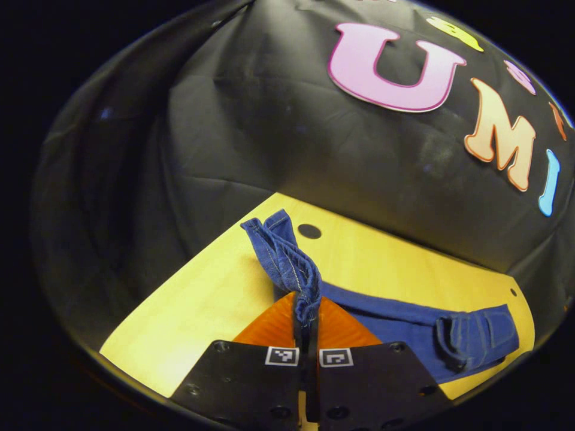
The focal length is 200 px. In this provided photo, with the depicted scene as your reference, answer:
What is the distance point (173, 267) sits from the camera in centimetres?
62.0

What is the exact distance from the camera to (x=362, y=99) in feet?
1.07

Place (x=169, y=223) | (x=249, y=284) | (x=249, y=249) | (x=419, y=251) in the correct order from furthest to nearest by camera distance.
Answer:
(x=169, y=223), (x=419, y=251), (x=249, y=249), (x=249, y=284)

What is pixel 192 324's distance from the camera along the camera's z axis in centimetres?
17.3

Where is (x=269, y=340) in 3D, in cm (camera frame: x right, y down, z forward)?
(-1.1, 7.1, 7.7)

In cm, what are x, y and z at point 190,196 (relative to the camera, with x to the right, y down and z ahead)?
(-31.2, -6.9, 55.8)

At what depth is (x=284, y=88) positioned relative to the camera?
37.0 centimetres

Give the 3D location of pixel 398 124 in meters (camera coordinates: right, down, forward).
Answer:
(0.237, -0.232, 0.326)

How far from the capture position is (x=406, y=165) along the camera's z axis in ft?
1.21

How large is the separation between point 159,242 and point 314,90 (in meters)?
0.69

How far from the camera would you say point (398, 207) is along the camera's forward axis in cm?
43.1

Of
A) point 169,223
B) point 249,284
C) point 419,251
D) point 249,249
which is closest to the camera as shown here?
point 249,284

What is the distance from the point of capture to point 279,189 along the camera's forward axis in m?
0.54

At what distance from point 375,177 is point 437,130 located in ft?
0.69

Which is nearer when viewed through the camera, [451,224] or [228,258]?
[228,258]

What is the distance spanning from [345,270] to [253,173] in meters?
0.38

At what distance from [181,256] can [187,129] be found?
1.645 feet

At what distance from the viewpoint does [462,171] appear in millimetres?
307

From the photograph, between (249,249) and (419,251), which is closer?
(249,249)

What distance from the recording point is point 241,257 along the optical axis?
0.30 m

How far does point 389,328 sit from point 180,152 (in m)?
0.67

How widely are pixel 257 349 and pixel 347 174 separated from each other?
1.466ft

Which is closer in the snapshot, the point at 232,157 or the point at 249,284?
the point at 249,284
